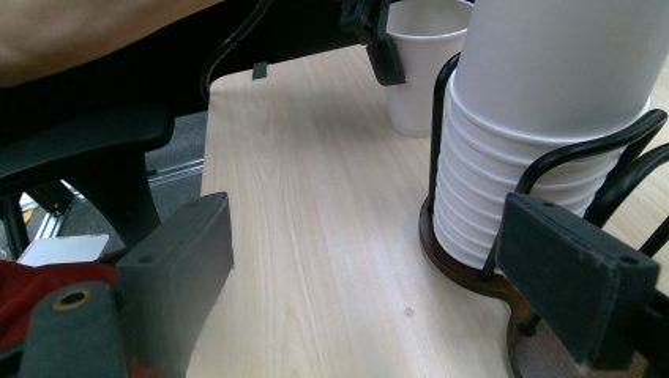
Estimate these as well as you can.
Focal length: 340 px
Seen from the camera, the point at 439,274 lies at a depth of 0.243 meters.
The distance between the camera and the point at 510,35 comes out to 0.134 meters.
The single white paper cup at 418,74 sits 0.291 meters from the camera.
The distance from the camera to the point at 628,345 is 0.066 meters.
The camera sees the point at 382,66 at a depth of 0.283 meters.
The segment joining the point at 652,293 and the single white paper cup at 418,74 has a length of 0.256 meters.
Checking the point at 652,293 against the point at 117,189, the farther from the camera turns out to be the point at 117,189.
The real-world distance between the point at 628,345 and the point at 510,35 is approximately 0.114 meters.
